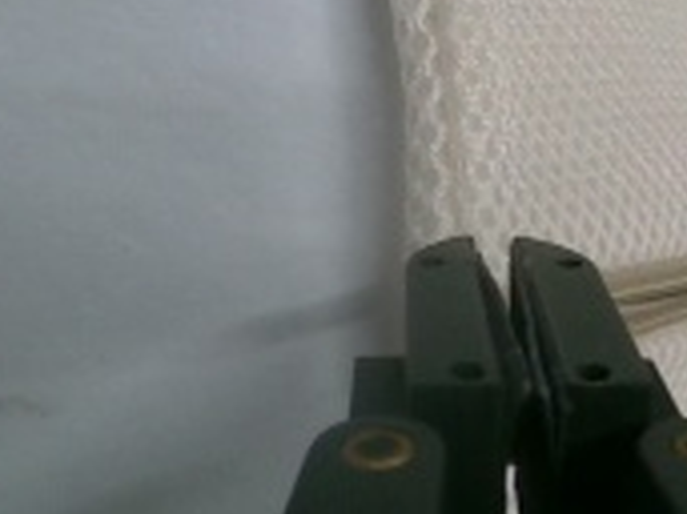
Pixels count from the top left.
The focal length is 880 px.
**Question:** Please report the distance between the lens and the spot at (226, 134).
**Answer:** 11.8 cm

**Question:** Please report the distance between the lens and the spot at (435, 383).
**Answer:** 7.8 cm

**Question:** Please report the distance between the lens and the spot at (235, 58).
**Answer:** 11.9 cm

